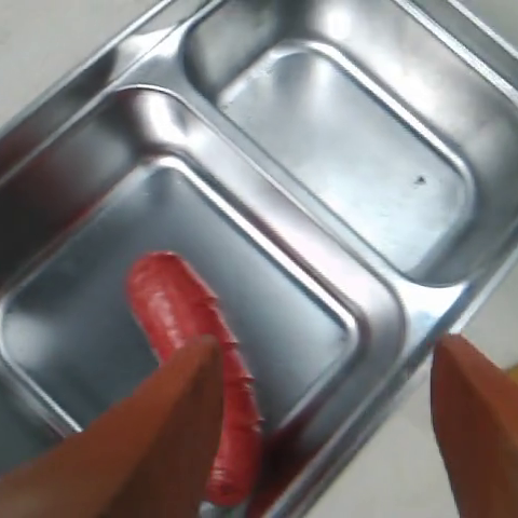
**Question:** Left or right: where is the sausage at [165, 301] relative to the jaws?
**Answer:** Left

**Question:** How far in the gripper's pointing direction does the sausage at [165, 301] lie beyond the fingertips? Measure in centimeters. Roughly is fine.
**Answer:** 8 centimetres

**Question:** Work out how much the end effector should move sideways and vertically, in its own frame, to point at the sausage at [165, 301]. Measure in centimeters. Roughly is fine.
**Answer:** 6 centimetres to the left, 2 centimetres down

